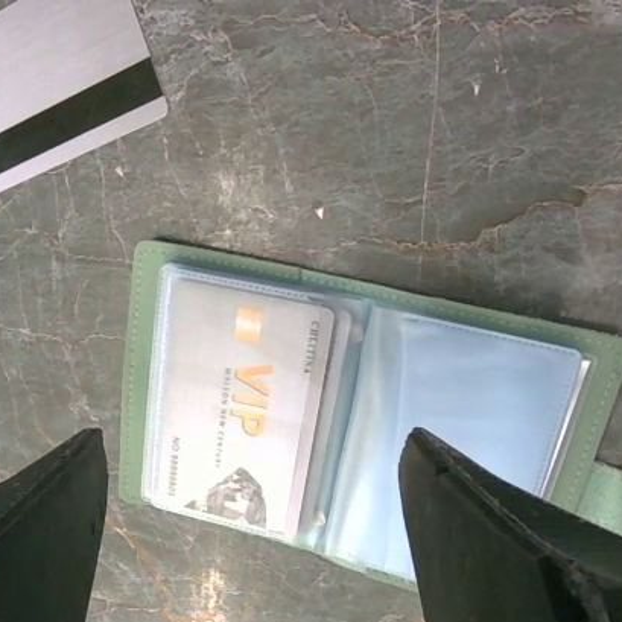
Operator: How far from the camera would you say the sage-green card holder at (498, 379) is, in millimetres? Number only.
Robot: 198
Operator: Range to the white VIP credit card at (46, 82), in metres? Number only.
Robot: 0.226
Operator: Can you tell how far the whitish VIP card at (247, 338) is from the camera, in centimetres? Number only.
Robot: 21.7
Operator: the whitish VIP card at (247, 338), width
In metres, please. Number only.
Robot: 0.057
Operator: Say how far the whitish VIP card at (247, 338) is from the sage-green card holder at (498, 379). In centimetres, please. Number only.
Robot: 8.0
